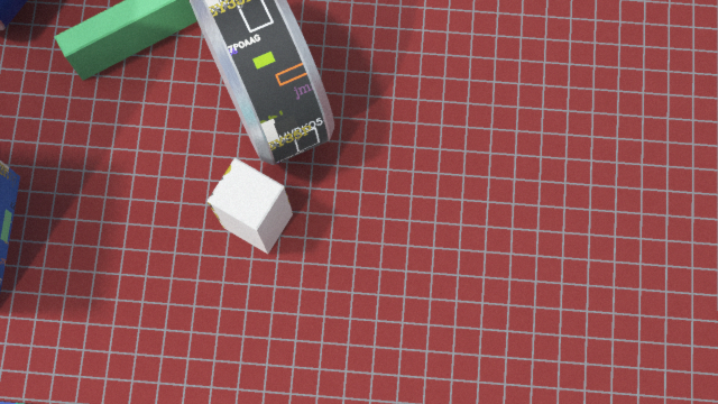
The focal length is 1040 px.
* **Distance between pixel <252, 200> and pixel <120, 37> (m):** 0.112 m
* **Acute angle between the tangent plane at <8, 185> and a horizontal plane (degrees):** 90°
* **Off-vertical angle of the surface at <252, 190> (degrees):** 90°
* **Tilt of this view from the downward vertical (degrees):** 14°
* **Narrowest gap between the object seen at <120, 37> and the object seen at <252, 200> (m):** 0.087 m
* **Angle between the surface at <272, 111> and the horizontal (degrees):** 48°
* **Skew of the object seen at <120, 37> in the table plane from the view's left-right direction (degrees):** 29°
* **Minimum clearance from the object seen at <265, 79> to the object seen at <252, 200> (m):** 0.008 m
